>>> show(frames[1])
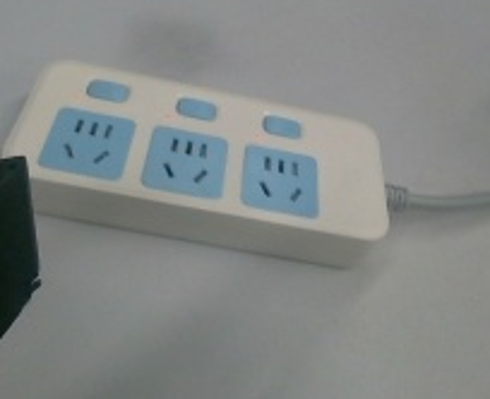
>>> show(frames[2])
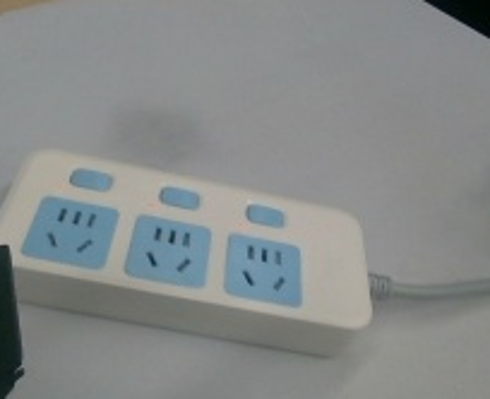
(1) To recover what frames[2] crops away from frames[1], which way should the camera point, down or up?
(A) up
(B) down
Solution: B
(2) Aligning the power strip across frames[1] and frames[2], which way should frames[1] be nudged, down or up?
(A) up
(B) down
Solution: B
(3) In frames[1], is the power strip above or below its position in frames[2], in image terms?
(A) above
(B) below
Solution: A
